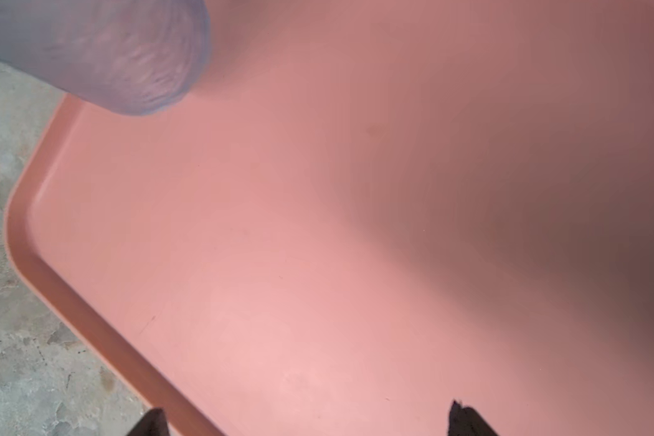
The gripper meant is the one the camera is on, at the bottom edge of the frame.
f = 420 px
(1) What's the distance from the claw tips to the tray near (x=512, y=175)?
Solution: 14.0 cm
